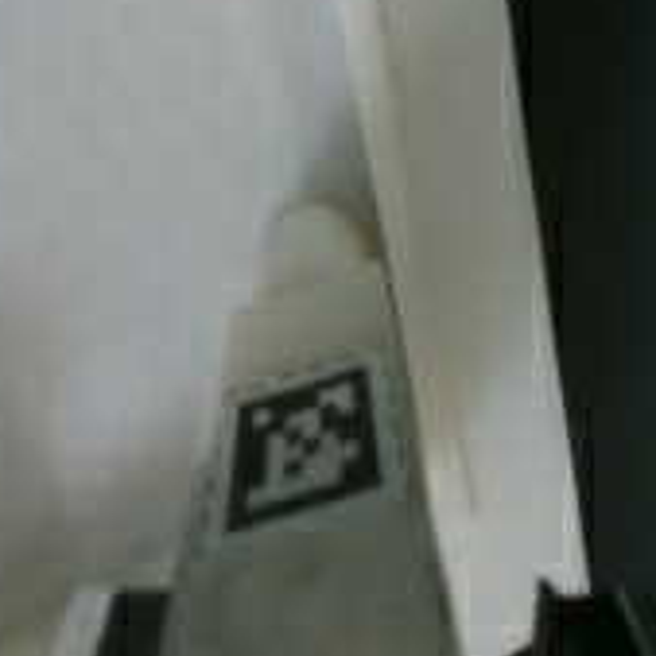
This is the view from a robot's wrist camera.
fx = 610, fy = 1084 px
range to point [440, 529] ... 12.7 cm
camera-to-point [91, 549] distance ... 15.8 cm
point [168, 397] camera range ... 15.0 cm
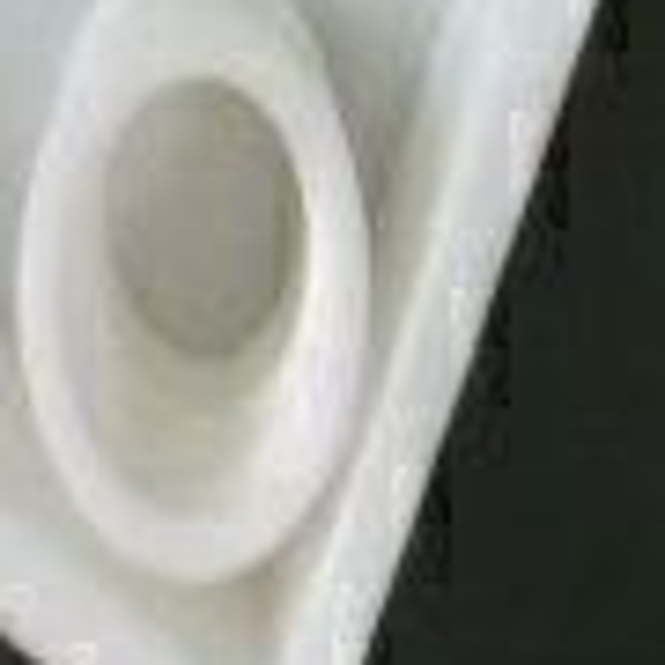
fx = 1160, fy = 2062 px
range to the round corner socket at [195, 254] ... 13.8 cm
camera-to-point [33, 365] distance ... 11.3 cm
point [129, 33] camera range ... 11.3 cm
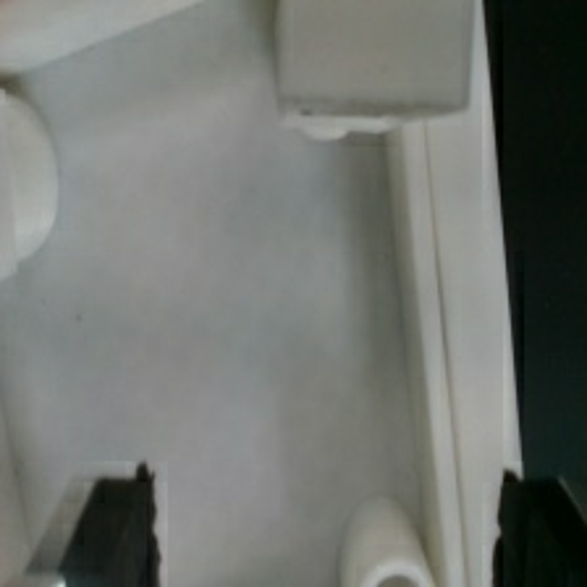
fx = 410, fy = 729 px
range to point [40, 525] ... 16.4 cm
camera-to-tabletop floor at [237, 315] distance ... 15.8 cm
point [145, 250] camera range ... 15.5 cm
